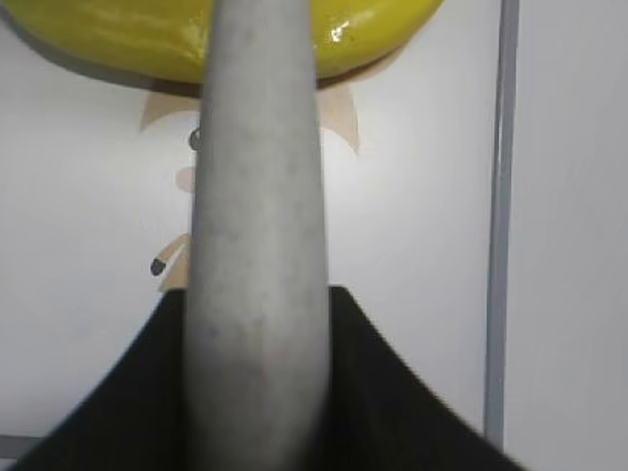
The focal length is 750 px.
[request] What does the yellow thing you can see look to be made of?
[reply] Probably glossy plastic
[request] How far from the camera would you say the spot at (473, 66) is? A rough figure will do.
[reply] 31 cm
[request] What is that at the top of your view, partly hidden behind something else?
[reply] It's a shiny yellow object with a rounded lower edge, but I can't tell exactly what it is.
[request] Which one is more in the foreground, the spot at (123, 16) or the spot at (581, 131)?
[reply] The spot at (123, 16)
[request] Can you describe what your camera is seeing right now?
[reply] I see a blurry grey rod-like shape close to the camera, in front of a pale surface with a glossy yellow object at the top and dark shapes at the bottom.
